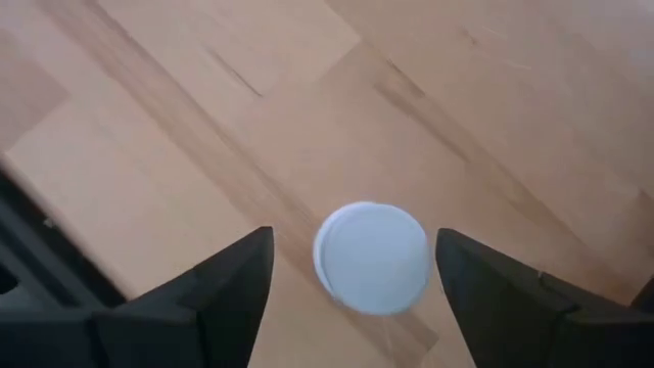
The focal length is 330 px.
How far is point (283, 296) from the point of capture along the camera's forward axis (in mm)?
175

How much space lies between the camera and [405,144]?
18.3cm

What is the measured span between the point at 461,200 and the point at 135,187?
0.179 meters

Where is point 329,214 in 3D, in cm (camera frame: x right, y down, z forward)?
(0.1, 1.6, 17.9)

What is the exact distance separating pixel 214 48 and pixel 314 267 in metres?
0.136

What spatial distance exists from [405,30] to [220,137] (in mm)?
123

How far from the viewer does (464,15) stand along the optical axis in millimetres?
193

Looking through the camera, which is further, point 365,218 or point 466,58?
point 466,58

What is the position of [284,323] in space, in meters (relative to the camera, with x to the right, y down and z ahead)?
(-0.022, 0.072, 0.173)

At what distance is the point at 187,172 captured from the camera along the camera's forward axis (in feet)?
0.600

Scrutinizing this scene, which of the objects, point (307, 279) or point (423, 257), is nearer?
point (423, 257)

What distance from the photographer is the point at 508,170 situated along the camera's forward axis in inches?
7.13

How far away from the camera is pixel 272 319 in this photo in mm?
173

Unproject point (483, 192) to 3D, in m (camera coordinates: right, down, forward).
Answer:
(0.085, 0.004, 0.180)

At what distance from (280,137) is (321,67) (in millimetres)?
46

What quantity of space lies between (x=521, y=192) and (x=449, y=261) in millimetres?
108

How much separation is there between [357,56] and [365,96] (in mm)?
24

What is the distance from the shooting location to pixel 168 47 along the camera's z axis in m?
0.191

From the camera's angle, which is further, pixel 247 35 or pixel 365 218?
pixel 247 35

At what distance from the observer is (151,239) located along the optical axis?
179mm

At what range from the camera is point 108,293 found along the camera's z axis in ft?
0.561
